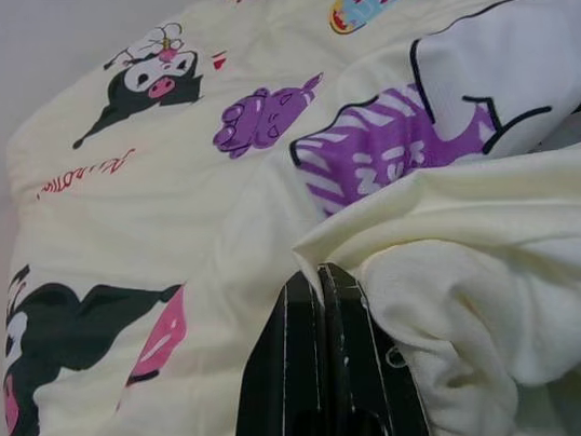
[INFO] estimated depth of the spot at [107, 119]: 60.7 cm
[INFO] the spot at [14, 299] vs the spot at [539, 307] closest: the spot at [539, 307]
[INFO] the spot at [532, 125] z distance from camera: 15.0 cm
[INFO] distance the spot at [340, 96] to the spot at [527, 122]: 7.0 cm
[INFO] the spot at [539, 307] / the spot at [14, 299] distance: 43.0 cm
[INFO] the spot at [527, 122] z distance from camera: 15.0 cm
[INFO] depth reading for the spot at [519, 269]: 8.9 cm
[INFO] the spot at [519, 269] to the spot at [107, 119] straight line: 61.8 cm
